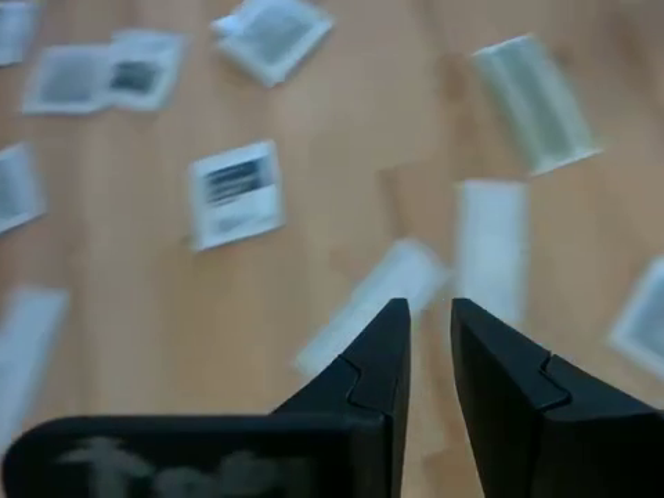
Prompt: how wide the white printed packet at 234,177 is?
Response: Approximately 0.054 m

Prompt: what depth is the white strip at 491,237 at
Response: Approximately 0.245 m

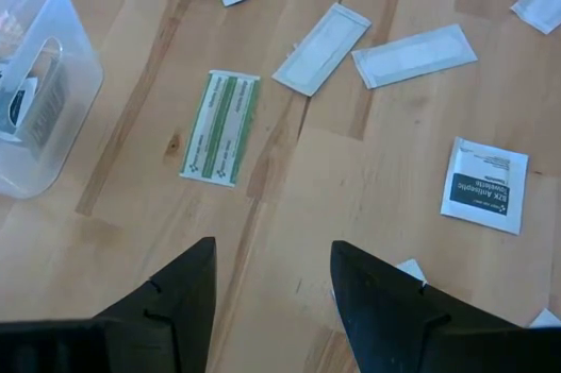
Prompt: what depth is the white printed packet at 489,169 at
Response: Approximately 0.231 m

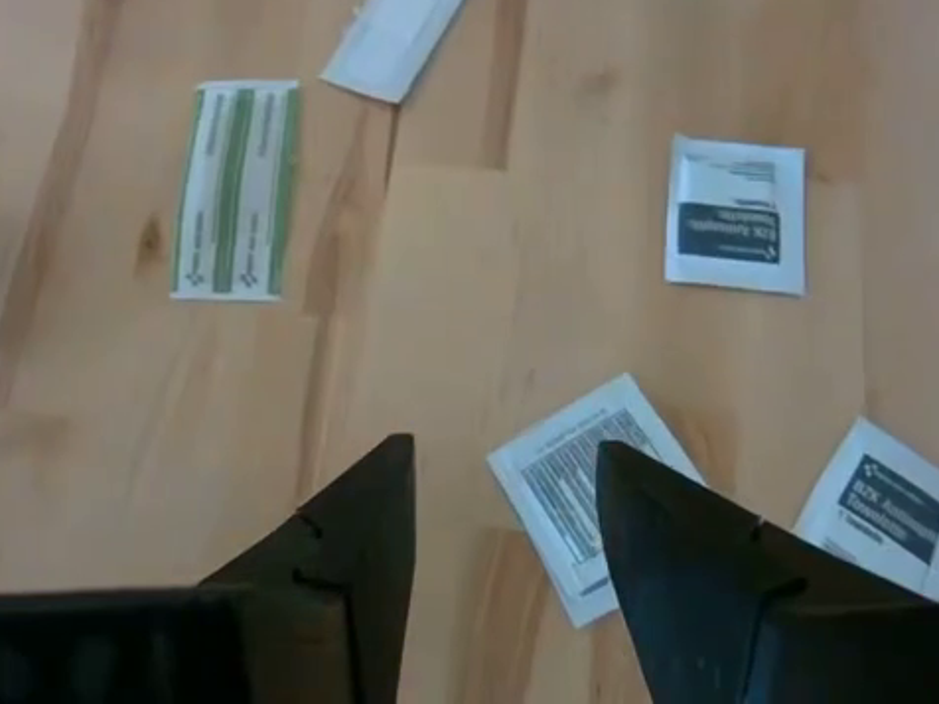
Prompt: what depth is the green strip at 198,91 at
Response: Approximately 0.248 m

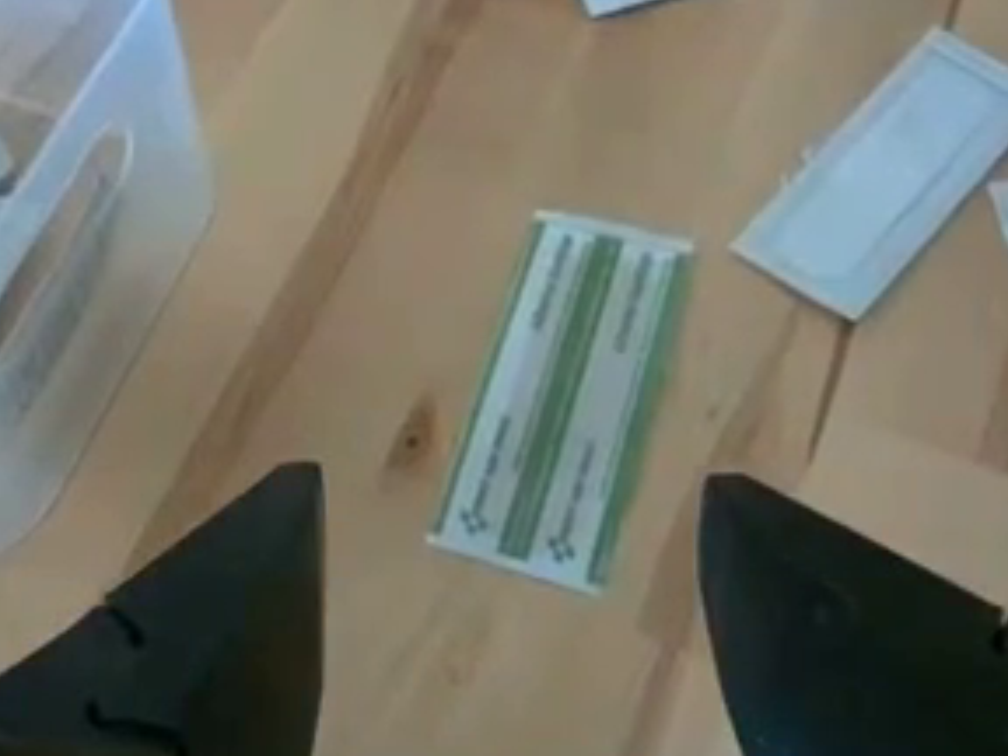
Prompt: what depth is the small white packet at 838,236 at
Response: Approximately 0.274 m

